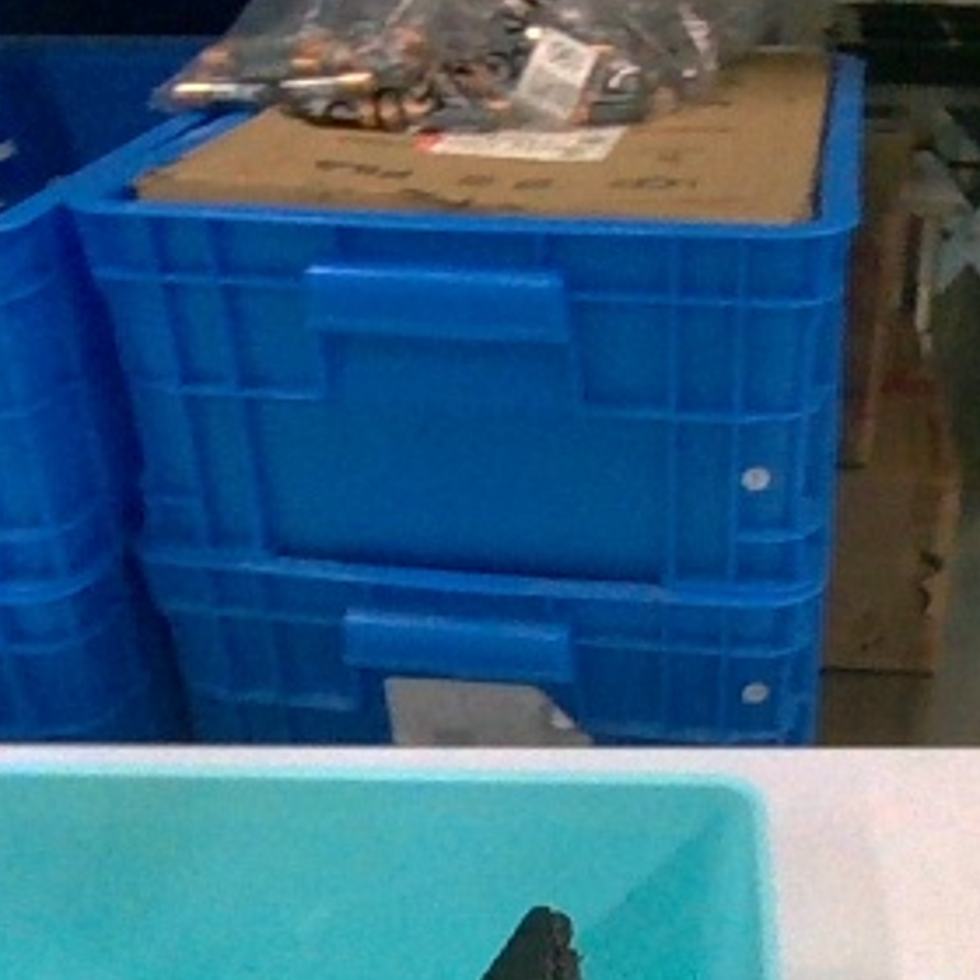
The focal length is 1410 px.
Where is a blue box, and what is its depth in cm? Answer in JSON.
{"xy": [365, 386], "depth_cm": 58.5}
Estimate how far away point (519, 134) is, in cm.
72.2
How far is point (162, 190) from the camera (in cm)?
58.2
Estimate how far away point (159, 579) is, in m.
0.647
